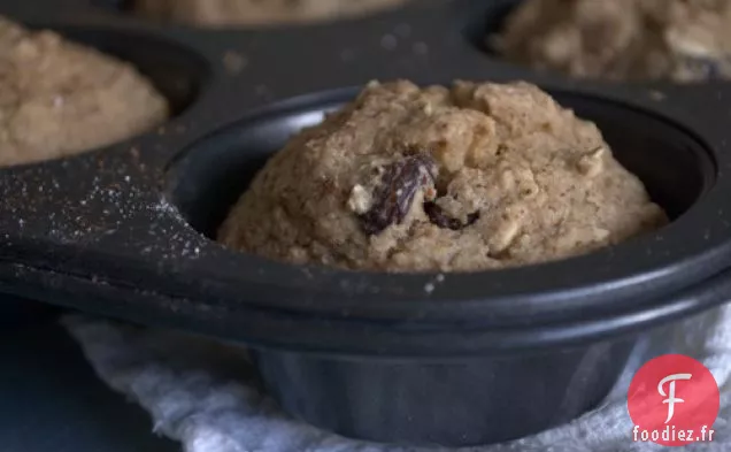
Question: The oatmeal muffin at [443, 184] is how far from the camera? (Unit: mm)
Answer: ~237 mm.

